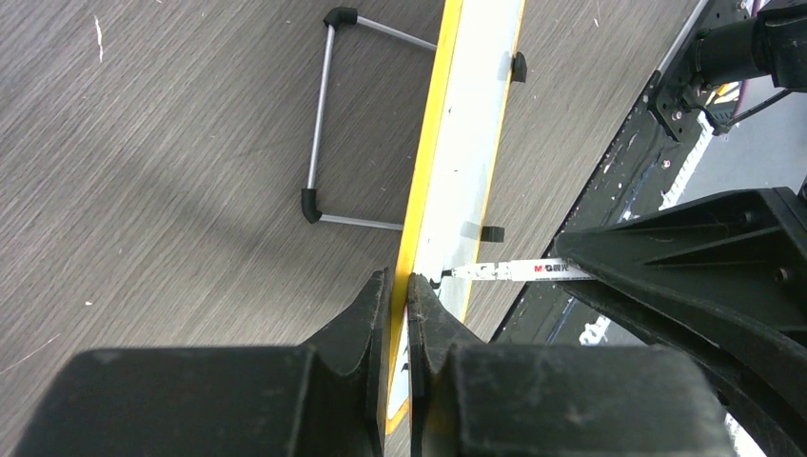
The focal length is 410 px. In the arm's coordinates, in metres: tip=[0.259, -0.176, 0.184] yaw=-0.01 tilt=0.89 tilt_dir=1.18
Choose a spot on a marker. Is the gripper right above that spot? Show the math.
Marker: pixel (544, 268)
Spot straight below the gripper: (304, 240)
Gap right in the picture ~ 0.078 m
Gap up in the picture ~ -0.002 m
Picture right, in the arm's axes = (cos(yaw), sin(yaw)) = (cos(-0.01), sin(-0.01)) = (1.000, -0.010)
Picture up, in the arm's axes = (-sin(yaw), cos(yaw)) = (0.010, 1.000)
Move = gap right * picture right + gap up * picture up = 0.078 * (1.000, -0.010) + (-0.002) * (0.010, 1.000) = (0.078, -0.003) m
Goal = tip + move = (0.259, -0.176) + (0.078, -0.003) = (0.337, -0.179) m
Length of the move = sqrt(0.078**2 + (-0.003)**2) = 0.078 m
Lined up (within 0.02 m)? 0.078 >= 0.02, so no
